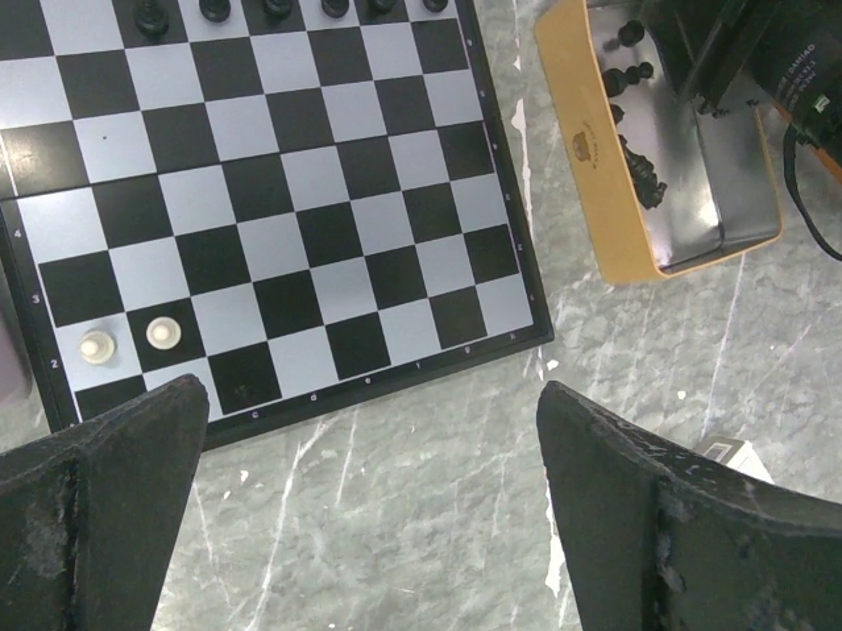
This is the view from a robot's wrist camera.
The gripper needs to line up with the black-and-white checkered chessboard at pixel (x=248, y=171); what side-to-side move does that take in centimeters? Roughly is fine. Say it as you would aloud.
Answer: Left seven centimetres.
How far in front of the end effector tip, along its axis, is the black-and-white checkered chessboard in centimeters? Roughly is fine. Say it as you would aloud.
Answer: Seventeen centimetres.
